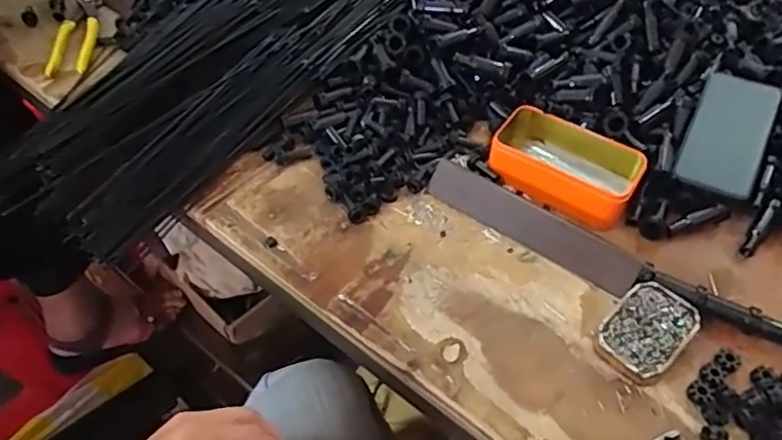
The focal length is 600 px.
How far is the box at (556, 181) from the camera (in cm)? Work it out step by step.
Edges: (496, 131), (631, 198)
Actual size ≈ 15.7 cm
Size in pixels = sqrt((631 - 496)^2 + (198 - 131)^2) = 151 px
Depth = focal length * actual size / size in pixels = 600 * 15.7 / 151 = 62.4 cm
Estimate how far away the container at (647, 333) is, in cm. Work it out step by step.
Edges: (677, 294), (616, 369)
Actual size ≈ 8.4 cm
Size in pixels = sqrt((677 - 616)^2 + (369 - 294)^2) = 97 px
Depth = focal length * actual size / size in pixels = 600 * 8.4 / 97 = 52.0 cm
